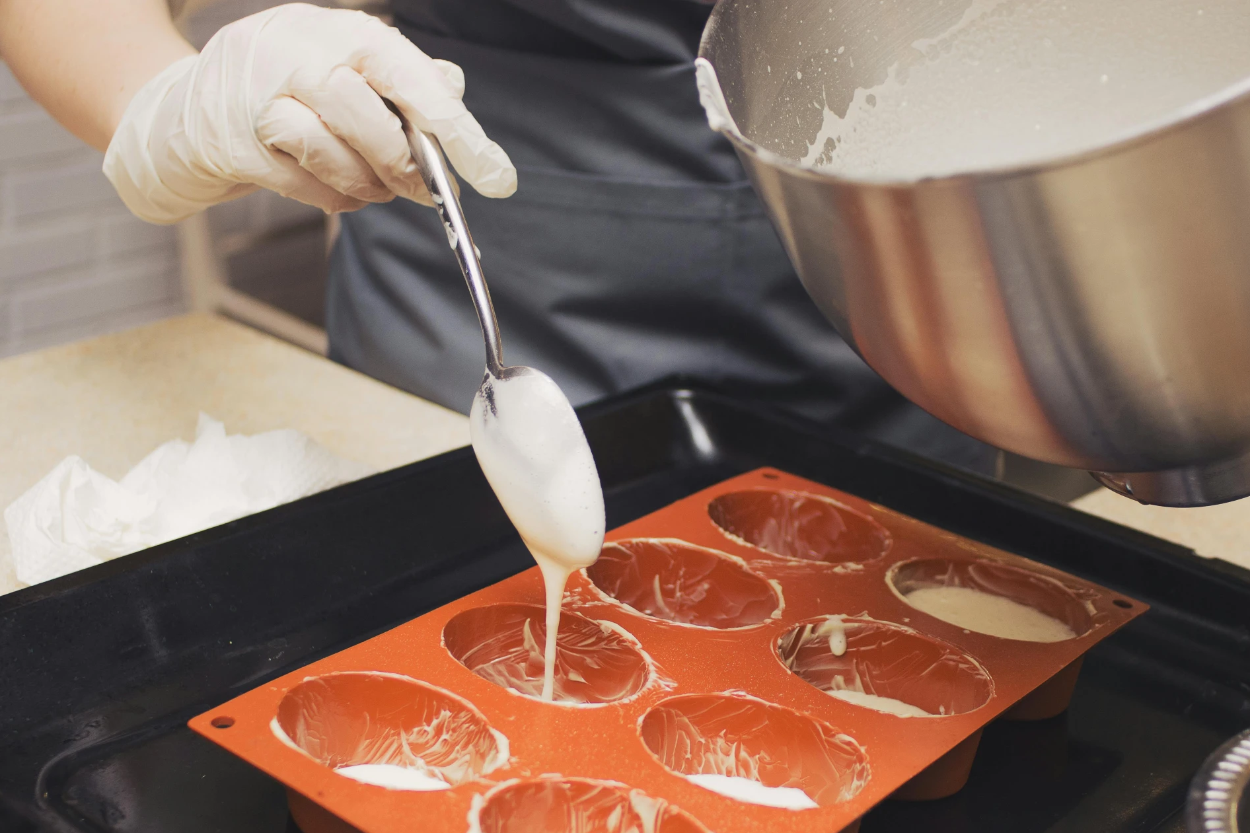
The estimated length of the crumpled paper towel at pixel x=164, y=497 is 128 millimetres.
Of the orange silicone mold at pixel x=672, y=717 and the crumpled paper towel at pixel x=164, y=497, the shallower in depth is the orange silicone mold.
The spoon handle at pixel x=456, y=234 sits 595 millimetres from the camera.
